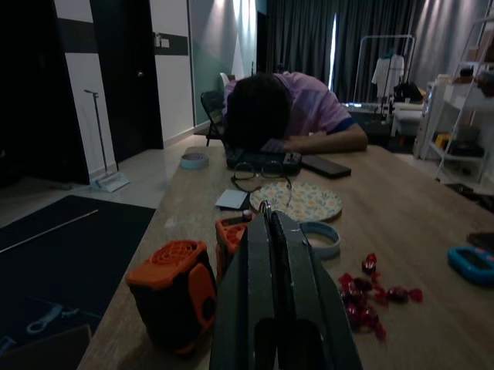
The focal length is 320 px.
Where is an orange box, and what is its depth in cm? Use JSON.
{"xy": [175, 293], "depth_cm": 31.0}
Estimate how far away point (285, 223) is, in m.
0.095
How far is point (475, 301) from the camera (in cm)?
39.6
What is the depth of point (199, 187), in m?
0.757
